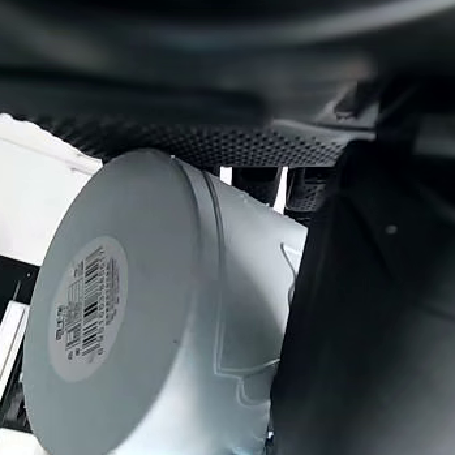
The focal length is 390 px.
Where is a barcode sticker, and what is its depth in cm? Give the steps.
Location: (90, 299)
Edge pixels: (70, 381), (106, 238)
Span in pixels = √((106 − 70)² + (381 − 238)²) = 147 px
True span ≈ 3.1 cm
Depth = focal length × true span / span in pixels = 390 × 3.1 / 147 = 8.2 cm
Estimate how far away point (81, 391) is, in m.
0.077
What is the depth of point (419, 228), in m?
0.045
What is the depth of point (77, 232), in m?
0.096
